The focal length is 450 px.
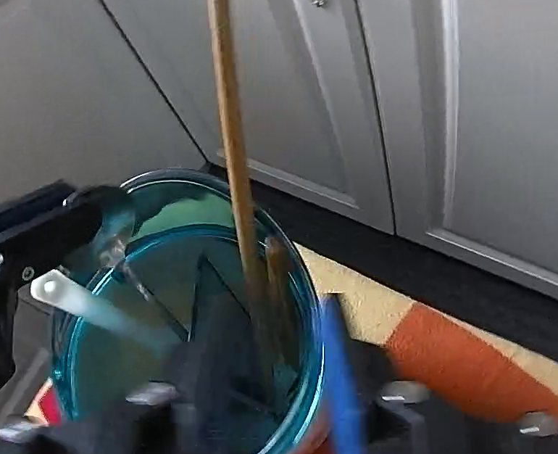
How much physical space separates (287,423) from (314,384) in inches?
0.64

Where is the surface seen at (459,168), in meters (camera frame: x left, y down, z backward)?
(-0.220, -0.068, -0.508)

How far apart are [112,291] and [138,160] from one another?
675mm

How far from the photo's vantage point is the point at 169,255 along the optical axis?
0.20 m

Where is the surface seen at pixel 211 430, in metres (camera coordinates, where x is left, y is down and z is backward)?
(0.013, 0.039, -0.079)

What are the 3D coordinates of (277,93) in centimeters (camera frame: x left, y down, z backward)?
(0.2, -18.1, -58.9)

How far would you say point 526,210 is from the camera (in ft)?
1.62

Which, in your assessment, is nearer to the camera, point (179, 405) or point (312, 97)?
point (179, 405)

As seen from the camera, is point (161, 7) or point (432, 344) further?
point (161, 7)

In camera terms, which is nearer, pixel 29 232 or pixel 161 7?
pixel 29 232

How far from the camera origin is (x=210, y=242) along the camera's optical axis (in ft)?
0.63

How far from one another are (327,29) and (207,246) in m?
0.32

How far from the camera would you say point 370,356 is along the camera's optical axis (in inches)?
3.80

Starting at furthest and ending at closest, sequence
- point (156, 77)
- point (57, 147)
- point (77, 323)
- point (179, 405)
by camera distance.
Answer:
point (156, 77)
point (57, 147)
point (77, 323)
point (179, 405)

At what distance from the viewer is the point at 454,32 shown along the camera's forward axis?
342 millimetres

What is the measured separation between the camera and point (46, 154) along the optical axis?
647 millimetres

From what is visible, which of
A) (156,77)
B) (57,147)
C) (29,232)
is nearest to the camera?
(29,232)

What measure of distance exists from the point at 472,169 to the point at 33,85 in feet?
2.05

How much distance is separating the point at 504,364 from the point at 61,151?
69.2 centimetres

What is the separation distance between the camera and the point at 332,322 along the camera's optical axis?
0.11 metres

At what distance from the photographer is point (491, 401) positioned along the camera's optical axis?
0.22 meters

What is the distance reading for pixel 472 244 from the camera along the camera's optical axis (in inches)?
25.28

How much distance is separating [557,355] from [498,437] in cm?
69.3
